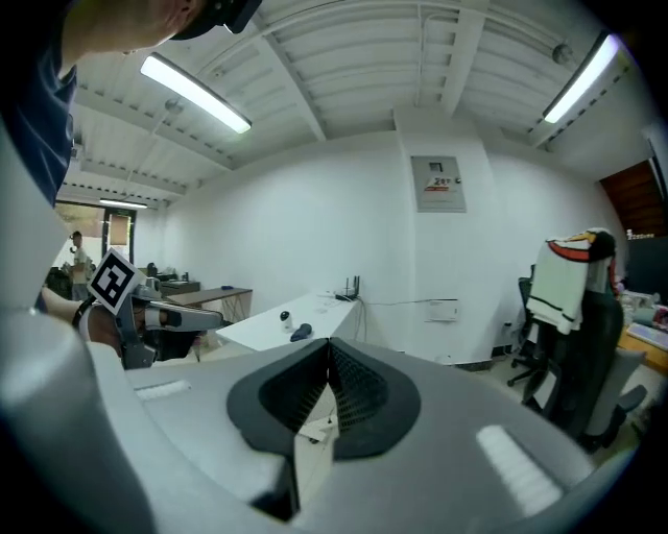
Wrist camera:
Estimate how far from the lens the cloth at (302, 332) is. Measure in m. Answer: 0.702 meters
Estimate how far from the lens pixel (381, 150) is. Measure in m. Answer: 1.434 meters
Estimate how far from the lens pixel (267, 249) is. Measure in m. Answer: 1.862 meters
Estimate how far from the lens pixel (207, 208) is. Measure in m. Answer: 2.205 meters
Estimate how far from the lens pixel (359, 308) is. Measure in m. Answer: 1.500 meters
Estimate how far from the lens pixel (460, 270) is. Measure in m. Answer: 1.100 meters
